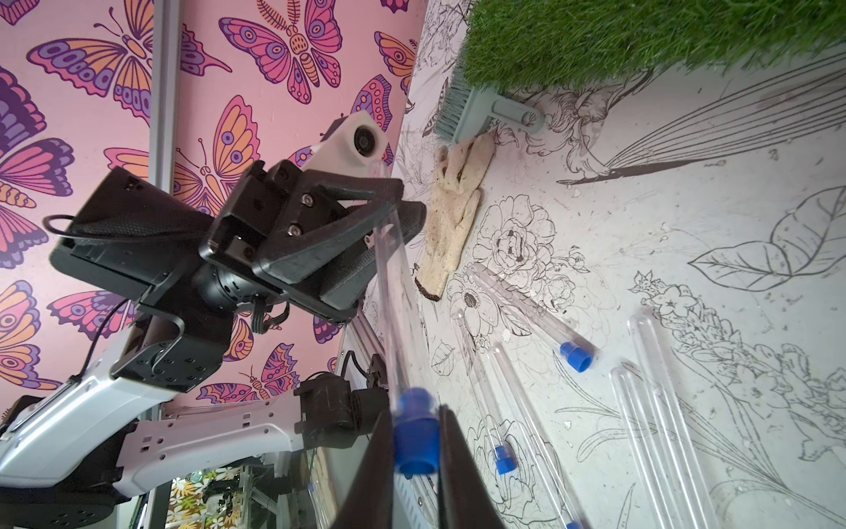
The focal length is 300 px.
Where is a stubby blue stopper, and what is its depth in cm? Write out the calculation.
Location: (414, 430)
Edge pixels: (394, 433), (438, 430)
Apparent size = √((438 − 394)² + (433 − 430)²) = 44 px
Actual size ≈ 1.2 cm
Distance from the camera = focal length × actual size ÷ apparent size = 300 × 1.2 ÷ 44 = 8.2 cm
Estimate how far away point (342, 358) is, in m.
0.766
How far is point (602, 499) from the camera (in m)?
0.215
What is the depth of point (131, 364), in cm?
22.2
